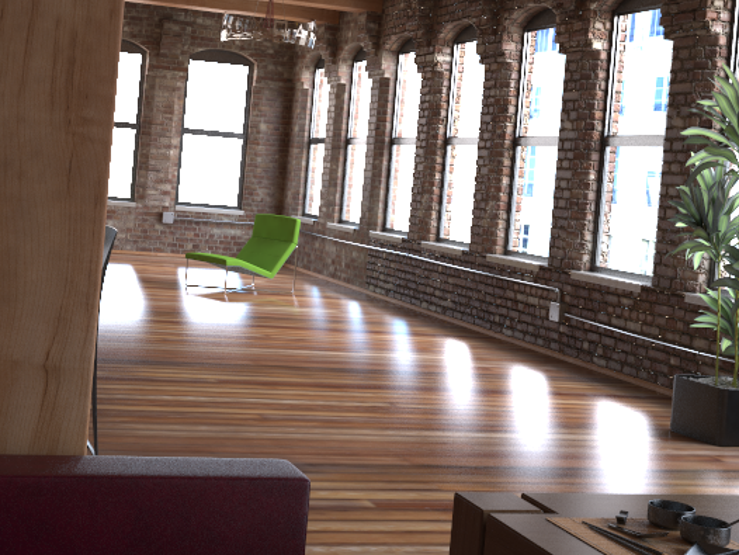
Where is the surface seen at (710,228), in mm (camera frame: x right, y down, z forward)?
(1852, -275, 6951)

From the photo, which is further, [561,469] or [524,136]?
[524,136]

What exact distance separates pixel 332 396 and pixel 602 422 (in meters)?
1.52

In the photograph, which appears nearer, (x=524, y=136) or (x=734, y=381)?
(x=734, y=381)

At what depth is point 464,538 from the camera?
2.86 metres

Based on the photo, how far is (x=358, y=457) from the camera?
18.7ft

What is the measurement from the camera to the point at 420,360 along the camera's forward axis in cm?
898

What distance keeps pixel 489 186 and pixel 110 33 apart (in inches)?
339

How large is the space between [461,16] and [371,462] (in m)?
7.01

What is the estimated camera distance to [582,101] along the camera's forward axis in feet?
31.9

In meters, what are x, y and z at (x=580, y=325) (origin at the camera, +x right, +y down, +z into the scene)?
(1.58, 0.35, 9.57)

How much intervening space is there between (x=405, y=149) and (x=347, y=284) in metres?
1.85

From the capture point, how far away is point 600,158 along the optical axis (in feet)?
31.8

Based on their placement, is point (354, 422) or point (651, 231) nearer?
point (354, 422)

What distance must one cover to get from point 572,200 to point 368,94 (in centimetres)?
532

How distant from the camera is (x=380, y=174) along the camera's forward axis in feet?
45.3

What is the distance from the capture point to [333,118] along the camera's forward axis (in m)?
15.2

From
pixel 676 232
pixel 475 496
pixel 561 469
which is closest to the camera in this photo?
pixel 475 496

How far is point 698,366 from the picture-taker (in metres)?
8.20

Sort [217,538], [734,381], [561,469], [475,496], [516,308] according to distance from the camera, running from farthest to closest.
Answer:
[516,308] > [734,381] > [561,469] > [475,496] > [217,538]

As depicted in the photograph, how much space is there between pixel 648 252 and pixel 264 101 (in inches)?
344

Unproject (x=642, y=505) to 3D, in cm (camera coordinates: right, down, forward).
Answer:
(63, 52, 298)

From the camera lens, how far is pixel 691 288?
8.40m
